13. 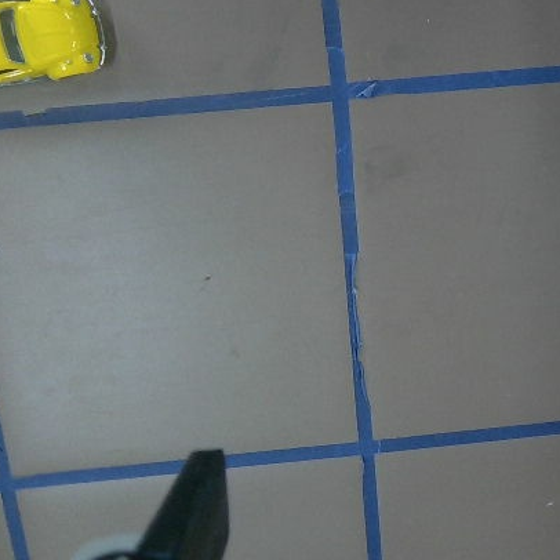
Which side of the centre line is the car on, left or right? left
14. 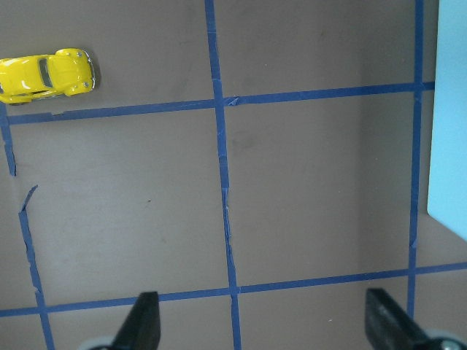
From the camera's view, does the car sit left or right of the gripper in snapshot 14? left
